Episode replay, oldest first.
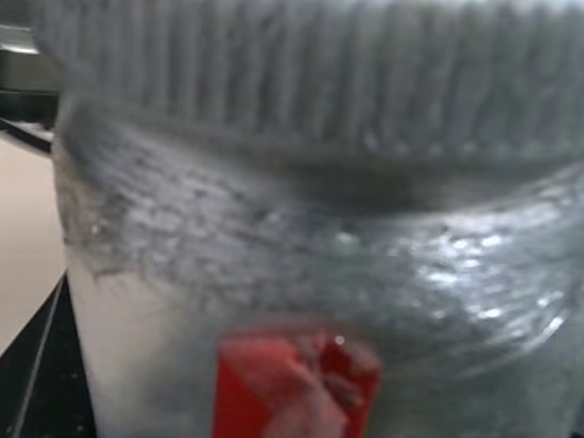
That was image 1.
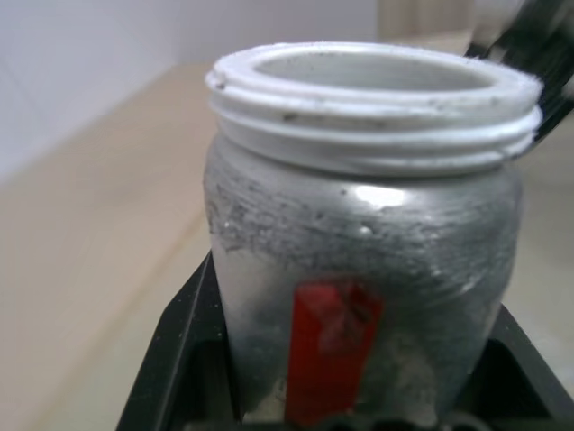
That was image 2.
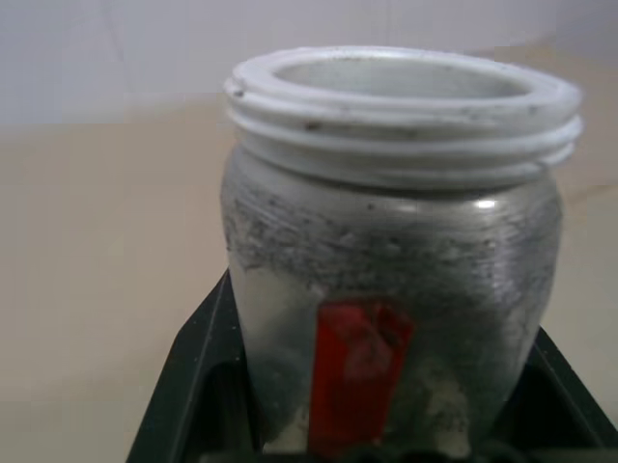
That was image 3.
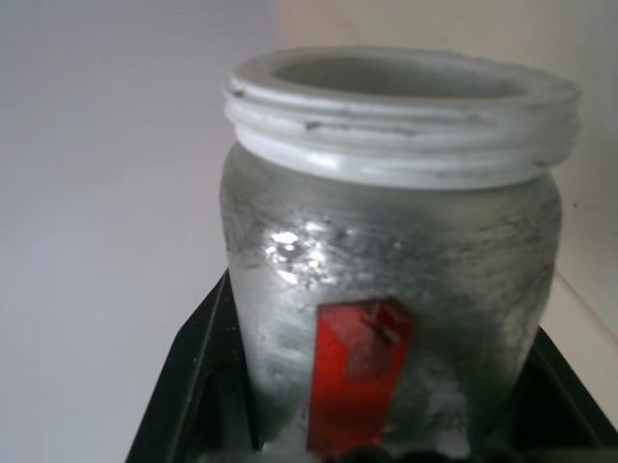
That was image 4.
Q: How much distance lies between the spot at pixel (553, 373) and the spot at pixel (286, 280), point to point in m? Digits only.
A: 0.049
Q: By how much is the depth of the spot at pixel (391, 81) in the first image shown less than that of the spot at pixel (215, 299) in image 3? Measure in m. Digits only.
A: 0.021
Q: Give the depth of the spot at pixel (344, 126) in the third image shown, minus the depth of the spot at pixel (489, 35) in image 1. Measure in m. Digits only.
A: 0.021
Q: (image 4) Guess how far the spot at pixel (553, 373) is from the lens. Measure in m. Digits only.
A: 0.065
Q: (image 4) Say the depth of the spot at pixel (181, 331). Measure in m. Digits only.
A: 0.065
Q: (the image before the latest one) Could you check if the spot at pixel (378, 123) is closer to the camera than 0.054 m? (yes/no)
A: no
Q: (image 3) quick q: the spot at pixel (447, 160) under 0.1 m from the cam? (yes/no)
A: yes
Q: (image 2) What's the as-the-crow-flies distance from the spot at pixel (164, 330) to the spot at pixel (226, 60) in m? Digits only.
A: 0.049
